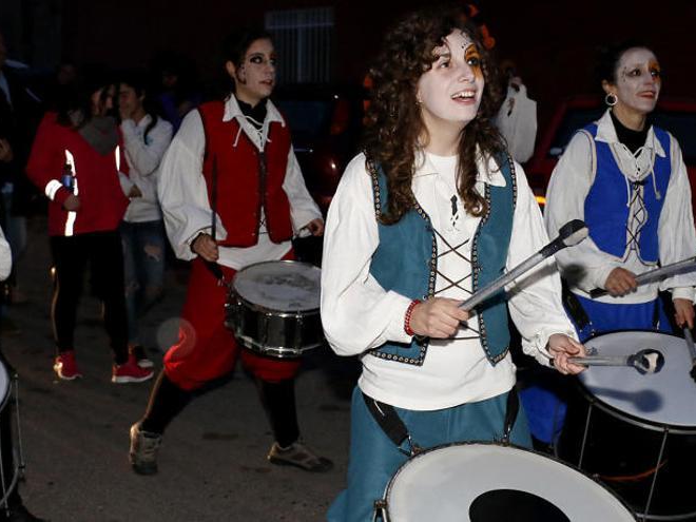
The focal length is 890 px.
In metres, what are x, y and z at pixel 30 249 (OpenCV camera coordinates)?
(-3.62, -0.13, 10.08)

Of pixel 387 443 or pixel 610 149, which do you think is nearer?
pixel 387 443

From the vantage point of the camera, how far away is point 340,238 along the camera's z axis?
241 centimetres

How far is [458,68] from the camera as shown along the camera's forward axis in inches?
96.7

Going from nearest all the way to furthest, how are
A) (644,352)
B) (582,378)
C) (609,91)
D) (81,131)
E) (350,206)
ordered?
(644,352) → (350,206) → (582,378) → (609,91) → (81,131)

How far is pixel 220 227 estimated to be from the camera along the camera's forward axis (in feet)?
13.6

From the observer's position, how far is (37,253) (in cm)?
985

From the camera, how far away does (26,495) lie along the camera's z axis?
13.6ft

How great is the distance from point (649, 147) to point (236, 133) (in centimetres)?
183

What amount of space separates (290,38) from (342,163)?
8.42 m

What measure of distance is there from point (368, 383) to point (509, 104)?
4.32 m

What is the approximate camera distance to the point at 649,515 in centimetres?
314

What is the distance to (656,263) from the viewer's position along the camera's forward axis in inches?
149

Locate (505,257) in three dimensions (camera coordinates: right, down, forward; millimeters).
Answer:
(447, -9, 2551)

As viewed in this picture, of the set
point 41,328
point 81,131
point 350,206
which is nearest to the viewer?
point 350,206

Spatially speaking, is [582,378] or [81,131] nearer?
[582,378]

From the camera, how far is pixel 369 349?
2.47 m

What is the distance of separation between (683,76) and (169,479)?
28.8 ft

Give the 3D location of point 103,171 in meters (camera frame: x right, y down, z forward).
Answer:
(-1.54, -0.57, 5.60)

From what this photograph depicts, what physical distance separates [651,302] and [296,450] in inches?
73.5

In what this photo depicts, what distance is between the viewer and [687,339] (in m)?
3.28

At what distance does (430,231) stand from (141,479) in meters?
2.56

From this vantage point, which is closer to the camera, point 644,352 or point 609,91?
point 644,352
